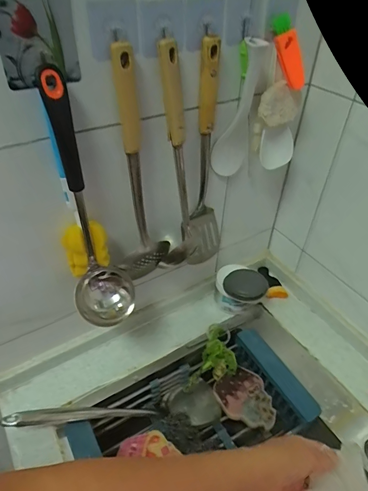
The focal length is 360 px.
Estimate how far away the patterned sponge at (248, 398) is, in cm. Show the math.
Edge pixels: (237, 367), (270, 429)
Actual size across the view ~ 12.9 cm
Size in the image = sqrt((270 - 237)**2 + (429 - 367)**2) = 70 px
Distance = focal length * actual size / size in the image = 360 * 12.9 / 70 = 66.3 cm
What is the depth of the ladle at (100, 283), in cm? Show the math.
Edge pixels: (58, 69), (103, 327)
Actual size across the view ~ 32.1 cm
Size in the image = sqrt((103 - 58)**2 + (327 - 69)**2) = 262 px
Distance = focal length * actual size / size in the image = 360 * 32.1 / 262 = 44.1 cm
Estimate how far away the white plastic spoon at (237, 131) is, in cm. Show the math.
Edge pixels: (262, 39), (222, 176)
Actual size across the view ~ 21.2 cm
Size in the image = sqrt((262 - 222)**2 + (176 - 39)**2) = 143 px
Distance = focal length * actual size / size in the image = 360 * 21.2 / 143 = 53.4 cm
